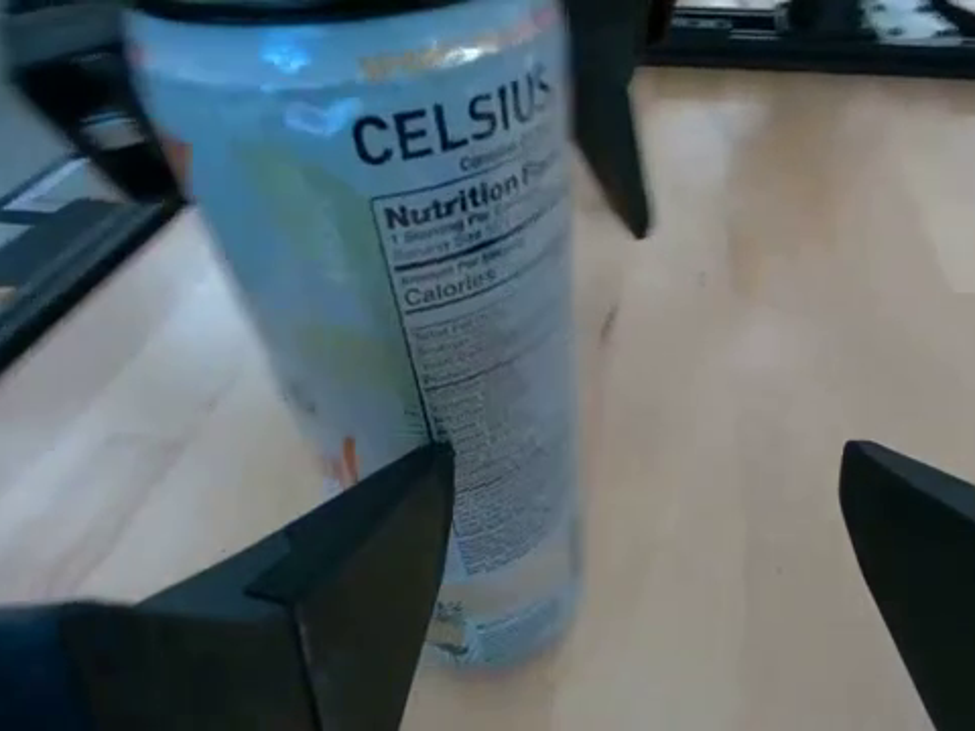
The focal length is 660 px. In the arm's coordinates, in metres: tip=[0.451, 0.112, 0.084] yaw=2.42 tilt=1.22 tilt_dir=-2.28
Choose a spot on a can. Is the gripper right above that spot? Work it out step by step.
Can: at (382, 323)
Going straight down, the gripper lands at: (629, 698)
Error right in the picture ≈ -0.040 m
Error up in the picture ≈ 0.008 m
Picture right, in the arm's axes = (cos(yaw), sin(yaw)) = (cos(2.42), sin(2.42)) = (-0.751, 0.661)
Picture up, in the arm's axes = (-sin(yaw), cos(yaw)) = (-0.661, -0.751)
Move = error right × picture right + error up × picture up = -0.040 × (-0.751, 0.661) + 0.008 × (-0.661, -0.751) = (0.025, -0.032) m
Target = tip + move = (0.451, 0.112) + (0.025, -0.032) = (0.476, 0.080) m
Length of the move = √(0.025² + (-0.032)²) = 0.041 m
Lined up (within 0.02 m)? 0.041 ≥ 0.02, so no
